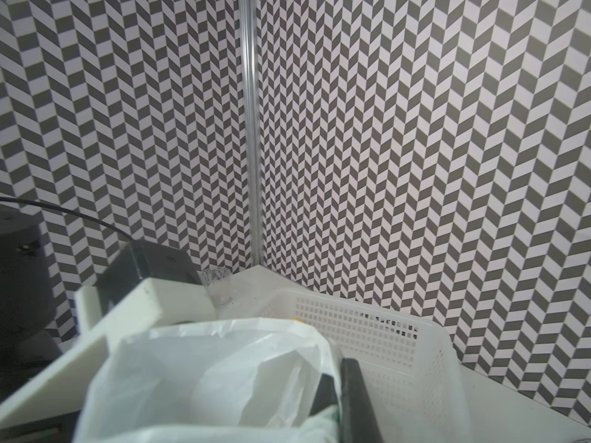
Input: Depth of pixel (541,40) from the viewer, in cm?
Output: about 32.6cm
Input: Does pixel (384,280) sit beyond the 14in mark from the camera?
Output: yes
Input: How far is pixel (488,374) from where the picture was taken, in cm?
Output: about 43.9cm
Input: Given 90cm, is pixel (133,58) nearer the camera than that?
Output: yes
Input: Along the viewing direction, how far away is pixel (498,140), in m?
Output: about 0.378m
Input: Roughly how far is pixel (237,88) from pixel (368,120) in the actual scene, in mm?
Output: about 424mm
